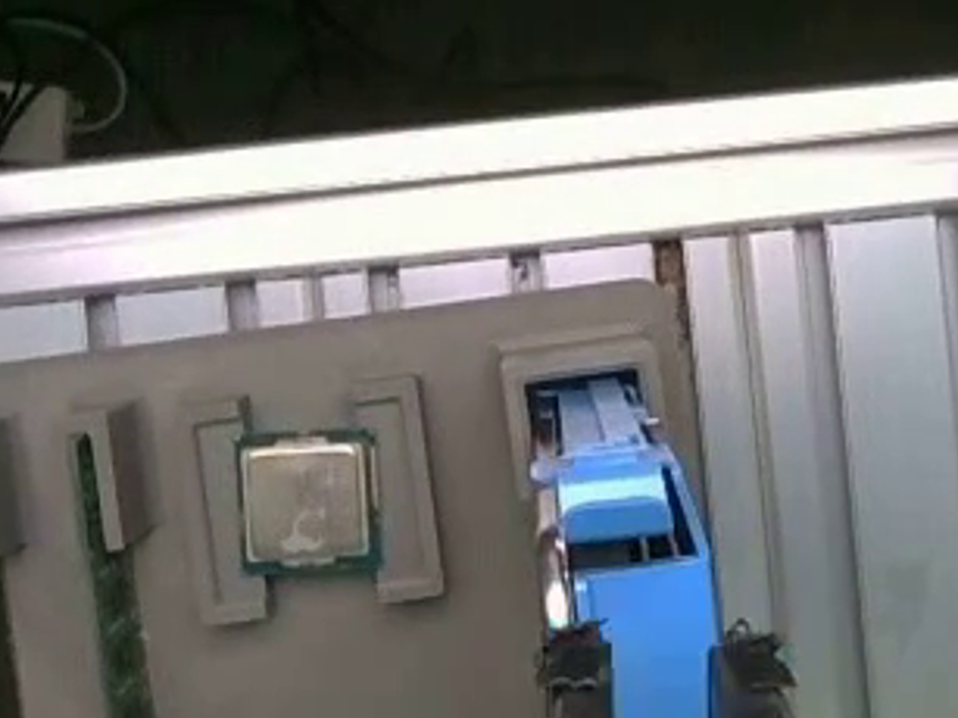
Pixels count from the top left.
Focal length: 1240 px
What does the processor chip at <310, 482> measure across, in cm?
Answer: 3.3 centimeters
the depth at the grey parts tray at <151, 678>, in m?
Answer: 0.333 meters
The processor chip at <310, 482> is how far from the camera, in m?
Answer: 0.321 meters
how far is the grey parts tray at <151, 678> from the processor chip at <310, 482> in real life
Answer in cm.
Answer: 7.3 centimeters
